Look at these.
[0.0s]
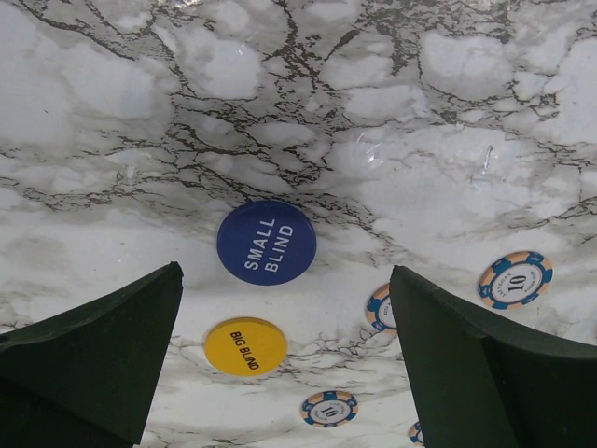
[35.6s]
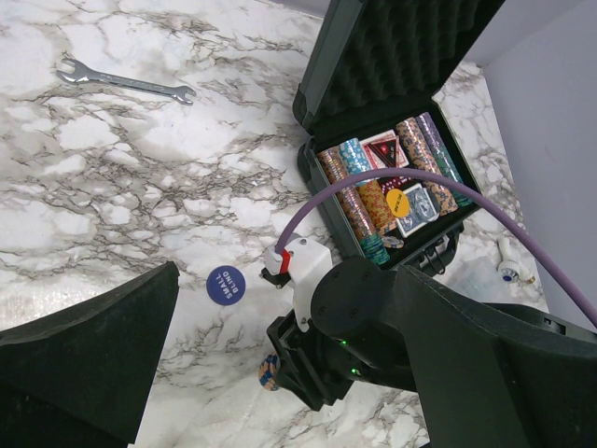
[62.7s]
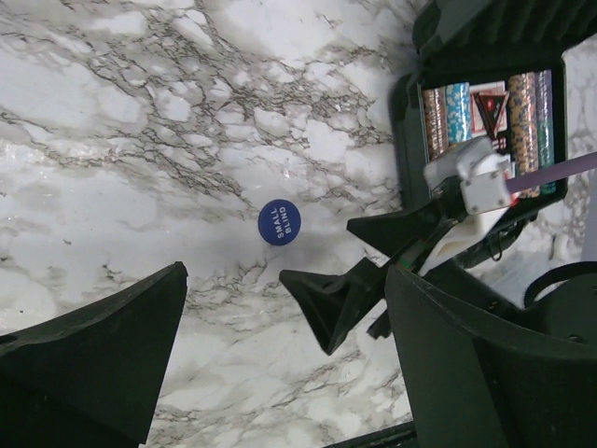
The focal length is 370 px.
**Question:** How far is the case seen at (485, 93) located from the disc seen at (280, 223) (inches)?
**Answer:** 13.2 inches or so.

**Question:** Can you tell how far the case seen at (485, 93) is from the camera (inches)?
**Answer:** Estimated at 18.9 inches.

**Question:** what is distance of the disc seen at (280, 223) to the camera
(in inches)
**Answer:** About 14.7 inches from the camera.

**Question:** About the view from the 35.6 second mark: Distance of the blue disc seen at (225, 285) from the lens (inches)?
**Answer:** The depth is 17.3 inches.

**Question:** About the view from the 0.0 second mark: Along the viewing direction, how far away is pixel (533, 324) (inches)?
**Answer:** About 8.9 inches.

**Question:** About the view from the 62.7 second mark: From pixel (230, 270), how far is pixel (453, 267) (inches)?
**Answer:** Best guess: 8.0 inches.

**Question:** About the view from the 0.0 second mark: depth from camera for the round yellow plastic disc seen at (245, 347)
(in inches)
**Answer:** 8.3 inches or so.

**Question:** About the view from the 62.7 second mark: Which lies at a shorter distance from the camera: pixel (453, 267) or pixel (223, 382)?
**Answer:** Pixel (453, 267) is nearer.

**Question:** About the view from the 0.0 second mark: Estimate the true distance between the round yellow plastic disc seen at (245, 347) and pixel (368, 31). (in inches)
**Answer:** About 6.7 inches.

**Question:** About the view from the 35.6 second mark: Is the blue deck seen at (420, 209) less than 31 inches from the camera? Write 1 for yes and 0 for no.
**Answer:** 1

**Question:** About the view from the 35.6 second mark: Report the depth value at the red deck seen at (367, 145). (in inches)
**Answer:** Somewhere near 22.8 inches.

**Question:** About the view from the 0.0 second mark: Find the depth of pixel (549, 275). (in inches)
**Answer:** It's 7.9 inches away.

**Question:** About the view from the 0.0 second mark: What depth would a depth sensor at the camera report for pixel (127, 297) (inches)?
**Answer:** The depth is 4.1 inches.

